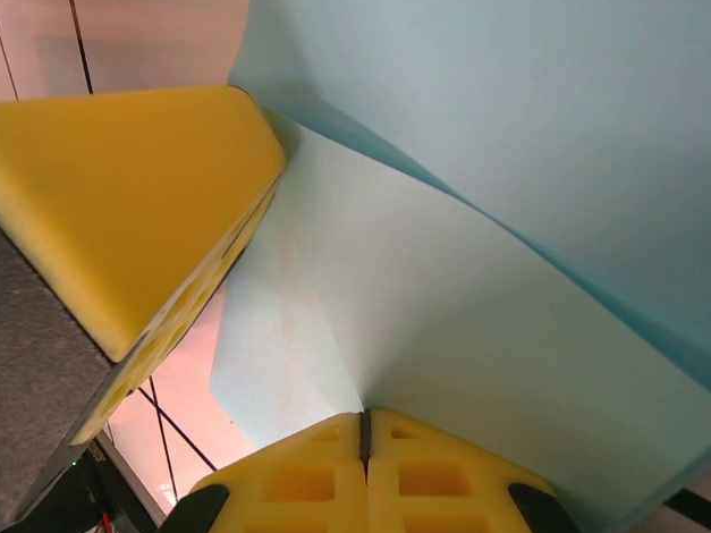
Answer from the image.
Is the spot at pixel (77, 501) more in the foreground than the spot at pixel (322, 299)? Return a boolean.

false

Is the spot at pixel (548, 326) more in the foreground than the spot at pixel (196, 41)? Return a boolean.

true

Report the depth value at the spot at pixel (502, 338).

Close to 67 mm.

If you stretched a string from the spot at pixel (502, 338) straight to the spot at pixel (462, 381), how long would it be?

approx 12 mm

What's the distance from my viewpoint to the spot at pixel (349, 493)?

It's about 61 mm away.

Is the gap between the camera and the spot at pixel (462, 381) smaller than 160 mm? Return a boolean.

true

